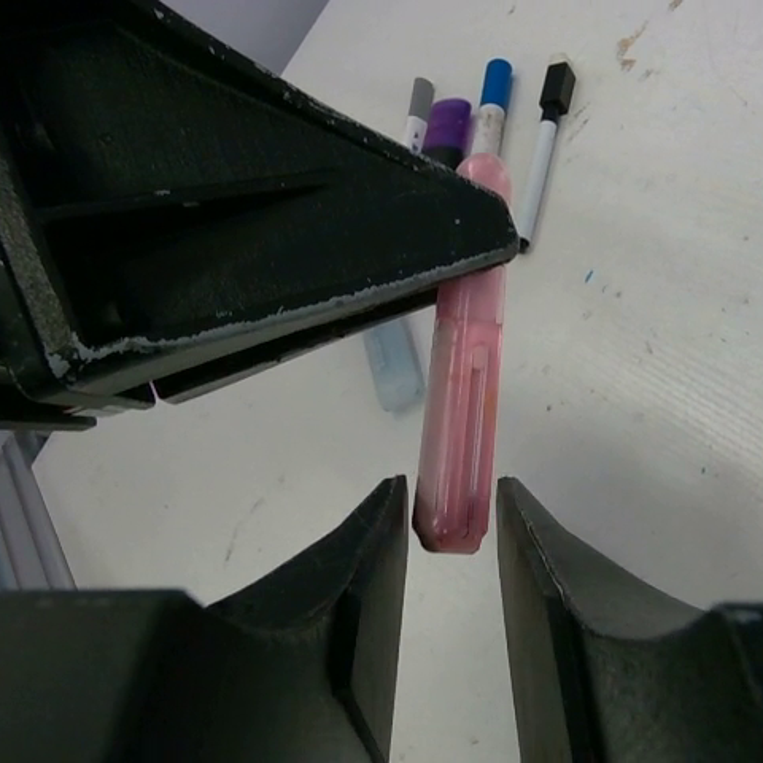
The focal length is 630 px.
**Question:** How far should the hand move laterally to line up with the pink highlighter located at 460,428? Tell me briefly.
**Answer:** Best guess: 0.2 cm to the right.

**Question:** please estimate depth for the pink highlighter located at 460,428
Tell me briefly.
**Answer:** About 12.7 cm from the camera.

